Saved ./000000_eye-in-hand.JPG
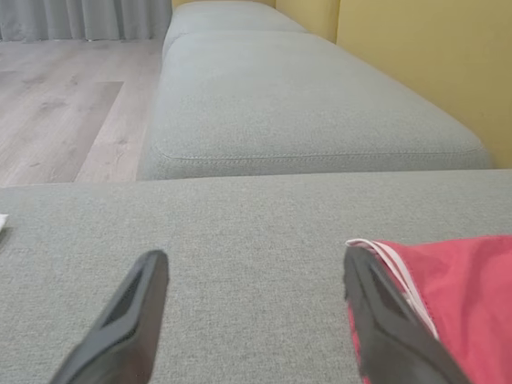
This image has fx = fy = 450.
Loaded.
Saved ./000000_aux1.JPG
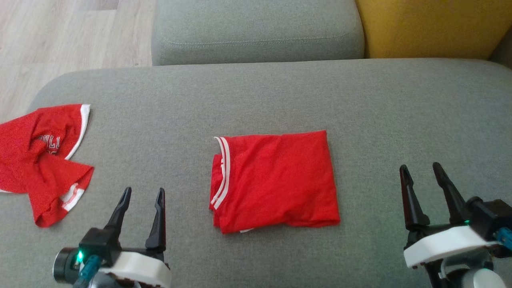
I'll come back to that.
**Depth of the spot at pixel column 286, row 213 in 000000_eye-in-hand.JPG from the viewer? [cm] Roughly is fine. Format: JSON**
{"estimate_cm": 41}

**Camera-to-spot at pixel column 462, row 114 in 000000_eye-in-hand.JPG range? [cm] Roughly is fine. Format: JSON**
{"estimate_cm": 87}

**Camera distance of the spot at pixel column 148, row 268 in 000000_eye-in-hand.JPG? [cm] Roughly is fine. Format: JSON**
{"estimate_cm": 9}

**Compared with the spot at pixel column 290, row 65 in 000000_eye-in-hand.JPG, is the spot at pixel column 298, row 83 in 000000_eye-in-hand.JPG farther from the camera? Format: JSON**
{"estimate": false}

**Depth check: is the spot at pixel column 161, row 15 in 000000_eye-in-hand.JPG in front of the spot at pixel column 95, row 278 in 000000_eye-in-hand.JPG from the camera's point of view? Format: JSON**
{"estimate": false}

